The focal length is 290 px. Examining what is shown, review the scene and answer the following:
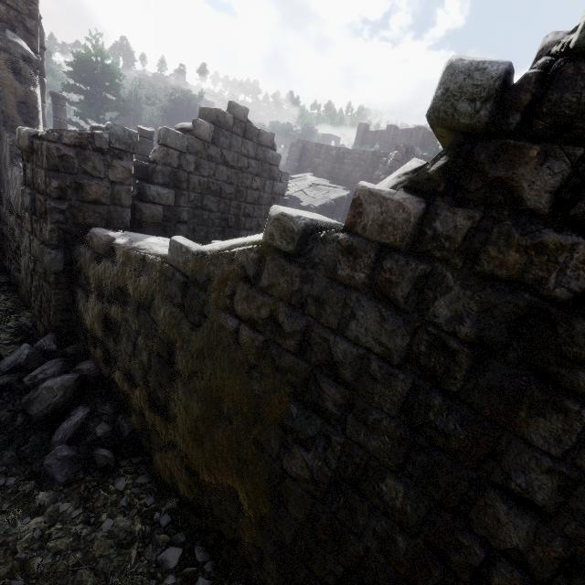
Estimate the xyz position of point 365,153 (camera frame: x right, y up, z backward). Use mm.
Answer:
(5404, 10365, -21750)

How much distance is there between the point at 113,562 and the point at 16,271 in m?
7.86

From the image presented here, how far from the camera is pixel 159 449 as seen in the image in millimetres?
4512

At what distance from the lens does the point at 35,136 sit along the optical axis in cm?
478

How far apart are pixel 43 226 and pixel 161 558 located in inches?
217

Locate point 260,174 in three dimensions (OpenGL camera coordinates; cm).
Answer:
(-98, 359, -888)

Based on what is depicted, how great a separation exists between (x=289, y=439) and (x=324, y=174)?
23770 mm

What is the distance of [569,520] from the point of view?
5.66 feet

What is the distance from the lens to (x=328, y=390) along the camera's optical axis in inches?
104

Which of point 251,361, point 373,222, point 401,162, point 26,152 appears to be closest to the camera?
point 373,222

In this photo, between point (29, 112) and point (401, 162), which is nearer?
point (29, 112)

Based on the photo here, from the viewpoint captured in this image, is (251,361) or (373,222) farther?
(251,361)

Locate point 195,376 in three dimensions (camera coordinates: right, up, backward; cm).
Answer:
(-125, -108, -376)

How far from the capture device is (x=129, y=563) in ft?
11.7

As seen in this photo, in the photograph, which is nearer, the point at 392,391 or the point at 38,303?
the point at 392,391

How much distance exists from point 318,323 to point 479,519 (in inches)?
70.0

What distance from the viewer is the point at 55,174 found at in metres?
4.77

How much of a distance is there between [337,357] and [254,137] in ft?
25.0

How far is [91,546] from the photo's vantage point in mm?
3619

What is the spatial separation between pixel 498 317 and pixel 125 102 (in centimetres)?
3697

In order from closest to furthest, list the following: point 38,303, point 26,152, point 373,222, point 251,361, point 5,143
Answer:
1. point 373,222
2. point 251,361
3. point 26,152
4. point 38,303
5. point 5,143

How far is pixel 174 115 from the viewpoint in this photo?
43.4 meters

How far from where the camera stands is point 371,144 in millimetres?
43906
